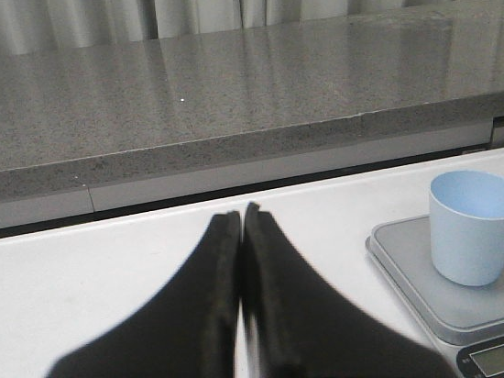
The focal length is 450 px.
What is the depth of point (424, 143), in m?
0.669
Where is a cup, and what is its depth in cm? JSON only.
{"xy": [476, 207], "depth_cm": 42.1}
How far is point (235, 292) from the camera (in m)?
0.092
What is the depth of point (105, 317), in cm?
45.3
